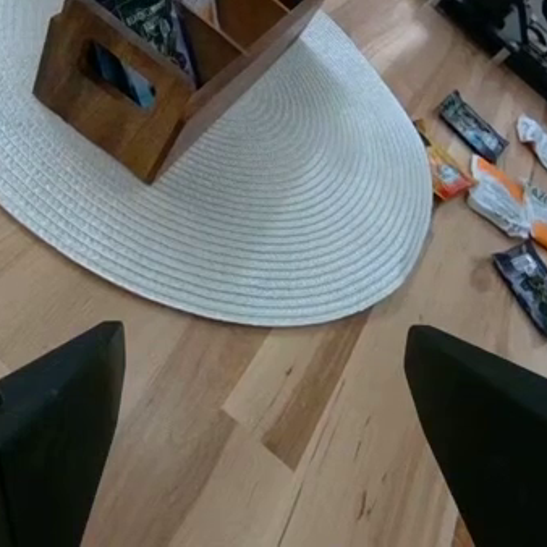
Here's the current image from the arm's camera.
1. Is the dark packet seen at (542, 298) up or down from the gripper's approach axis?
down
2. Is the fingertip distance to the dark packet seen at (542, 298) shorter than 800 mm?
yep
